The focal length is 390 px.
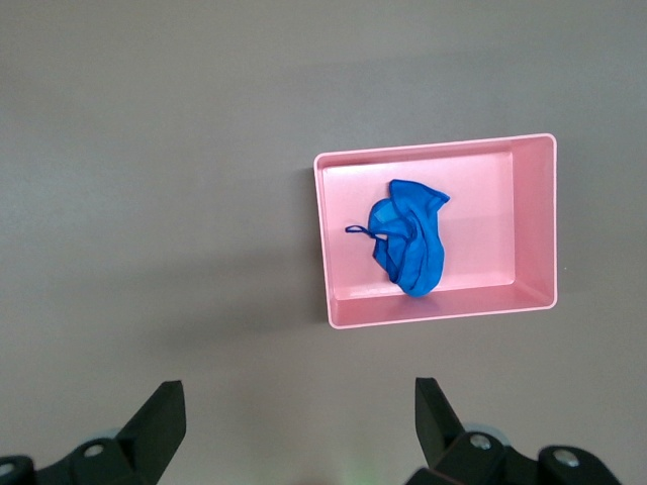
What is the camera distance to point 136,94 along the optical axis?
58.9cm

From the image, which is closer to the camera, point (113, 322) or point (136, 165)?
point (136, 165)

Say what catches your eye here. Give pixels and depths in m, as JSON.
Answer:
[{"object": "pink bin", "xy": [535, 222], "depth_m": 0.564}, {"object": "trash", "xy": [409, 237], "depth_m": 0.594}]

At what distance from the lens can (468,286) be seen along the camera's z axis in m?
0.639

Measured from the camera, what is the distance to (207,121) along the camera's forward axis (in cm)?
59.6

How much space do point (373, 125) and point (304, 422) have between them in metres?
0.510

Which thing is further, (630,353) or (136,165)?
(630,353)

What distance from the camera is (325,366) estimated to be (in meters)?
0.660

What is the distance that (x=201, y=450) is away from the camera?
2.242 feet

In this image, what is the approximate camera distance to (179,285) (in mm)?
636

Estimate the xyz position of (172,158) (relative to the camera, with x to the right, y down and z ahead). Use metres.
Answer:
(-0.238, -0.133, 0.604)

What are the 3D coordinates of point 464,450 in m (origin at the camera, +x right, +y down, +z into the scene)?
(0.036, 0.054, 0.102)

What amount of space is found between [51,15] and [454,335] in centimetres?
79.4

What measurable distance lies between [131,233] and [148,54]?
275mm

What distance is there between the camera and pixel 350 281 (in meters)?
0.636

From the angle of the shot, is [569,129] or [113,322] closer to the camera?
[569,129]

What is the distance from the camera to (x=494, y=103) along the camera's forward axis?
1.955 feet

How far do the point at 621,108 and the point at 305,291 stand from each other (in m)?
0.568
